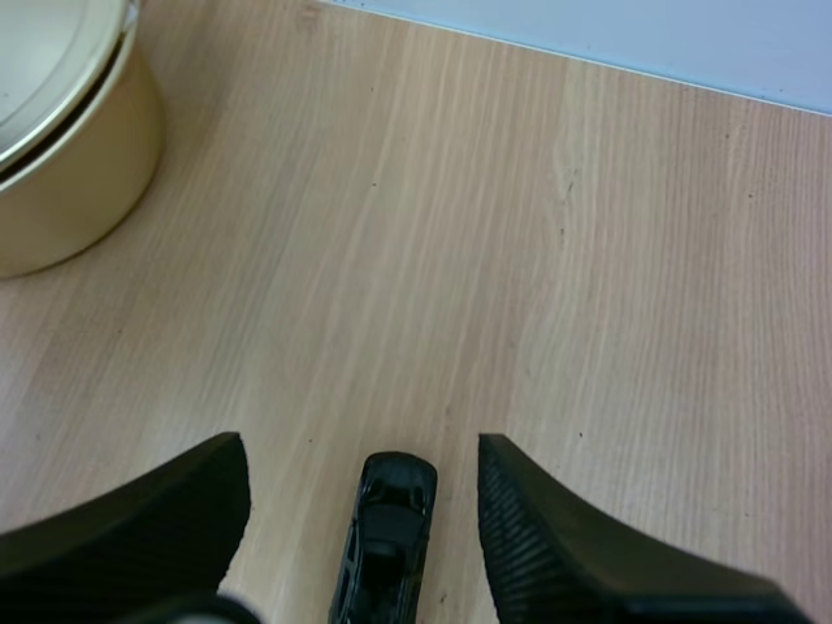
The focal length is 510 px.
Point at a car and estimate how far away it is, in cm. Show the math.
Position in the image: (384, 533)
Endpoints: (347, 534), (425, 548)
Apparent size = sqrt((425 - 347)**2 + (548 - 534)**2) = 79 px
Physical size ~ 2.6 cm
Depth = focal length * physical size / apparent size = 510 * 2.6 / 79 = 16.8 cm
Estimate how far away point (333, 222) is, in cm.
21.8
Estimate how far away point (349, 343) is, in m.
0.203
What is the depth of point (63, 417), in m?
0.189
